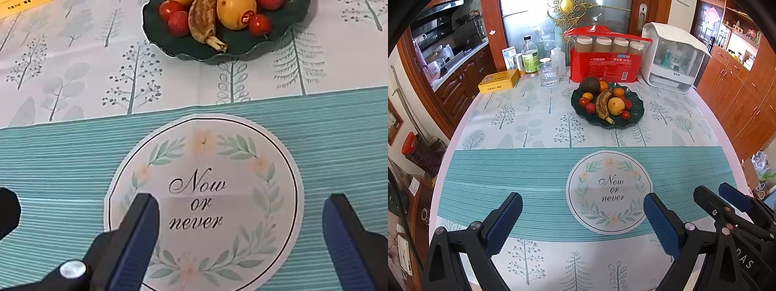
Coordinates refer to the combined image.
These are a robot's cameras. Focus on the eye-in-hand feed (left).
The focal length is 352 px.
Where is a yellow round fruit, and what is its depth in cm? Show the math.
Pixel: (236, 7)
Opposite edges: (216, 8), (256, 8)
Apparent span = 256 - 216 = 40 px
True span: about 5.0 cm
Depth = focal length * true span / apparent span = 352 * 5.0 / 40 = 44.0 cm
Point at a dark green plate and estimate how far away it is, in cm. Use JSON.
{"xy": [297, 0], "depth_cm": 45.6}
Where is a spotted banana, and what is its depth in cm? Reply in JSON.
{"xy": [208, 8], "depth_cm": 44.4}
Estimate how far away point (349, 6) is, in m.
0.45
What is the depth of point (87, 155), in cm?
38.8
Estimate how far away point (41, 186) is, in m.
0.37
